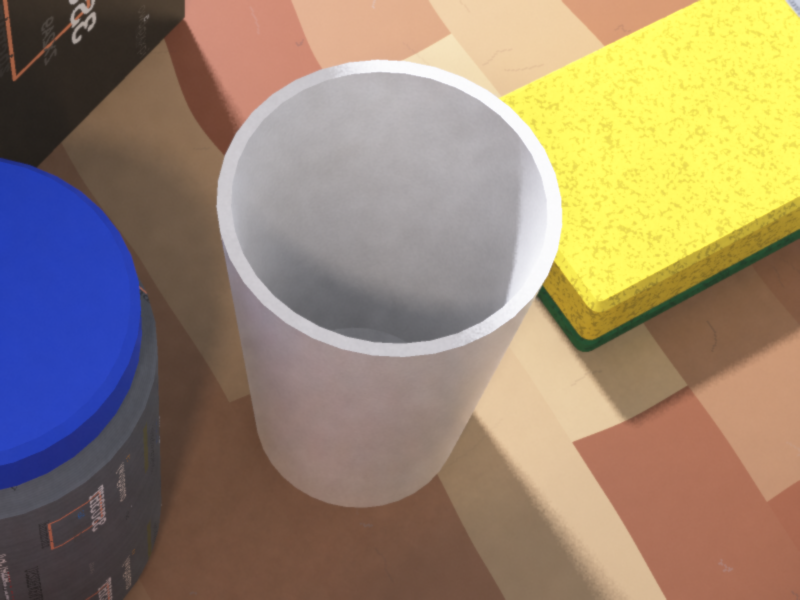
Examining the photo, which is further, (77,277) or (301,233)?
(301,233)

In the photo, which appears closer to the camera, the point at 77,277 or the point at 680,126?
the point at 77,277

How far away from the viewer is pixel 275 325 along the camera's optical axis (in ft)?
1.461

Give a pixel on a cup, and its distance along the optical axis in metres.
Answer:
(379, 257), 0.526 metres

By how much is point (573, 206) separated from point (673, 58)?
5.5 cm

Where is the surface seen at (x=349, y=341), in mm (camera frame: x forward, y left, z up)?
(438, 10, -8)

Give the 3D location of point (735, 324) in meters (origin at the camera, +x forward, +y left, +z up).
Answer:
(0.566, -0.087, -0.006)

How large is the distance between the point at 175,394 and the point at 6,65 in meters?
0.091

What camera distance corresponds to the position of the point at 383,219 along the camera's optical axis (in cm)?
51.4

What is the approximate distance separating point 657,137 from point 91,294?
18.6 centimetres

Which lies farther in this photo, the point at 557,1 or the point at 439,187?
the point at 557,1

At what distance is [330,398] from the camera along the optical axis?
18.31 inches

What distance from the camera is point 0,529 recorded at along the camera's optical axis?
0.435m

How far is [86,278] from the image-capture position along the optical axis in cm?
43.5

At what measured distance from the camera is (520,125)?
0.467 m

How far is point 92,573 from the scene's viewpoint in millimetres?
478

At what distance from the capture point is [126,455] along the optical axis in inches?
17.59

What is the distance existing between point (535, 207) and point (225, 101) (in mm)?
145
